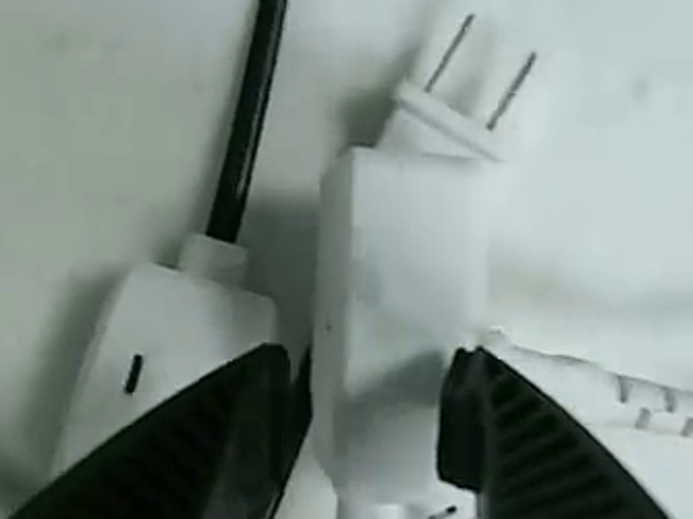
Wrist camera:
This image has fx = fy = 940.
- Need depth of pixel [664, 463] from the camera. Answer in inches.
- 7.0 inches
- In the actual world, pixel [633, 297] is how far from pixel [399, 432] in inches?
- 2.1 inches
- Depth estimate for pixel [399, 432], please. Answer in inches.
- 6.1 inches
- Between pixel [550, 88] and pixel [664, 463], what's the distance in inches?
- 2.9 inches
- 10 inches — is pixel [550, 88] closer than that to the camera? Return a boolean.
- true
